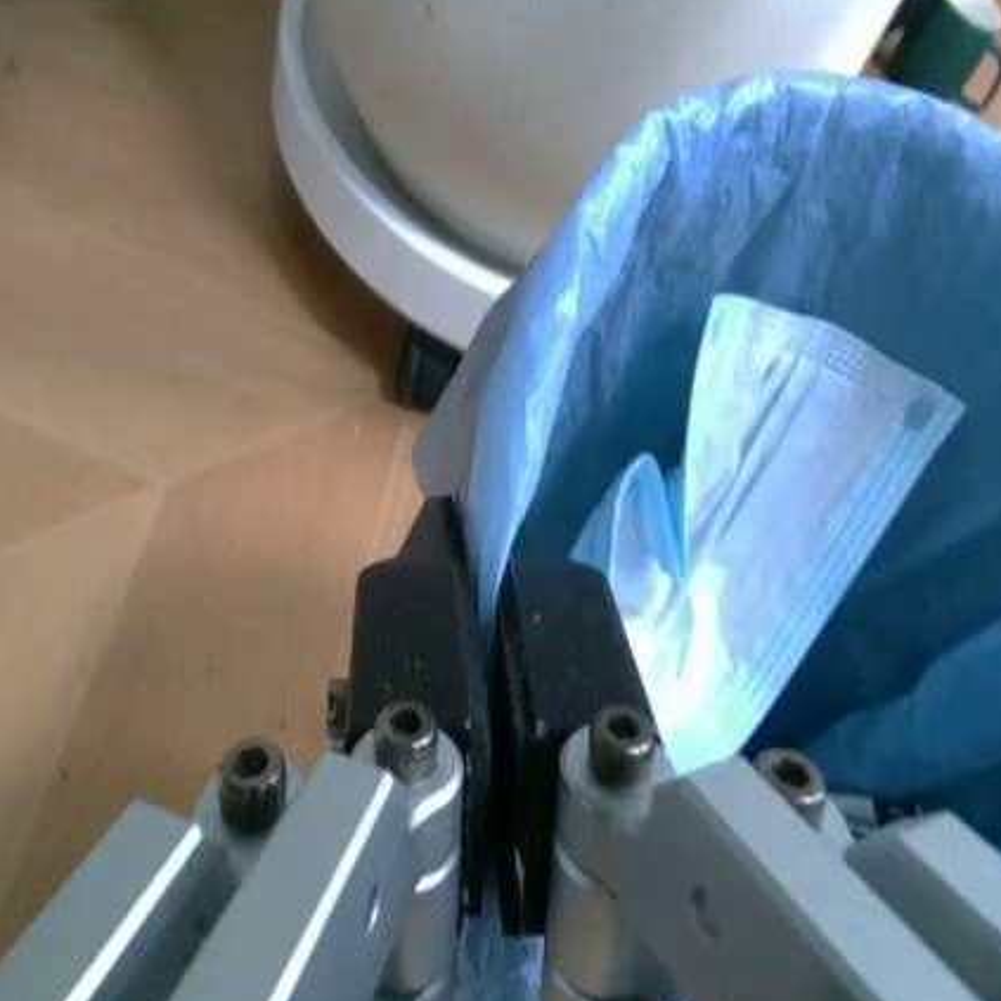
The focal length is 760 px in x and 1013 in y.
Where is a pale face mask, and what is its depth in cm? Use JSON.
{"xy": [730, 557], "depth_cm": 21.9}
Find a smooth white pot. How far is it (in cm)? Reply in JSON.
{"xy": [493, 84], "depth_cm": 41.7}
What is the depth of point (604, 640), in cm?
10.4
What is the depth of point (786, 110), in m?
0.169
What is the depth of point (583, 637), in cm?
10.4
